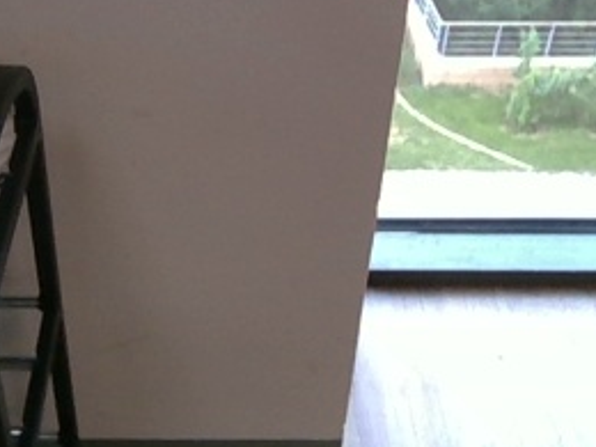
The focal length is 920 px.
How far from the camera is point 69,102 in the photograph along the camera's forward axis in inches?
23.93

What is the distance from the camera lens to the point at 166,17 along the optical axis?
1.898 ft

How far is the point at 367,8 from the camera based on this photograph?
59.2 cm

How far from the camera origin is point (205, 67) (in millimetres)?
605

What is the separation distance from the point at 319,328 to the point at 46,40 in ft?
1.116

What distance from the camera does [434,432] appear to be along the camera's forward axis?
1068 millimetres

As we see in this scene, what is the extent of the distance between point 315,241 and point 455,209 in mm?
592

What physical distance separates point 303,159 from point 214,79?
0.094 metres

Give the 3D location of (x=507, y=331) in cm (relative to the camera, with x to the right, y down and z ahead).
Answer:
(25.5, 13.0, 119.7)

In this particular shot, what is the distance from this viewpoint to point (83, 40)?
1.904 feet

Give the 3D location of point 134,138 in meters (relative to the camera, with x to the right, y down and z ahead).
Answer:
(-0.115, -0.060, 0.632)

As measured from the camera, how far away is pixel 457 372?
114.1cm

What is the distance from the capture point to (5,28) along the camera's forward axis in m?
0.569

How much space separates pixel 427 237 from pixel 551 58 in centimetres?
29.7

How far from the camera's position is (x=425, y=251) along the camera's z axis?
1.264 meters

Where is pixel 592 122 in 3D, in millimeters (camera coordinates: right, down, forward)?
(367, -130, 1202)
